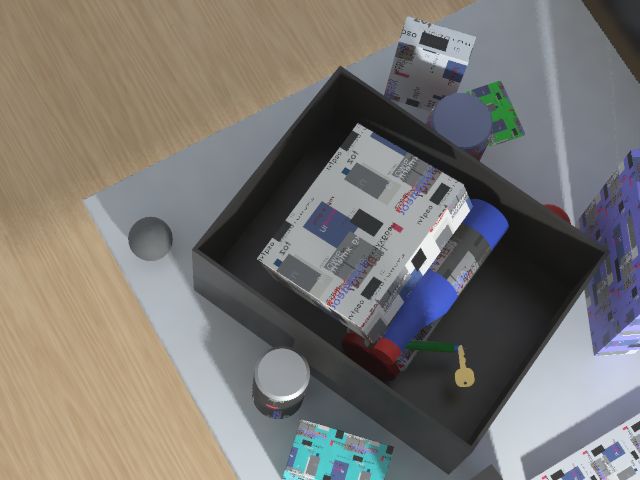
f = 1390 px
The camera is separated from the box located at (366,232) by 1.6 m.
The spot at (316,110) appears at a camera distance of 1.7 m.
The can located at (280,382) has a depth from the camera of 1.6 m.
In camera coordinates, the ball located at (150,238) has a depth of 1.8 m.
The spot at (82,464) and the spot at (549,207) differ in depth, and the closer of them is the spot at (549,207).
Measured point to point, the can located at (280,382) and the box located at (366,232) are 0.2 m apart.
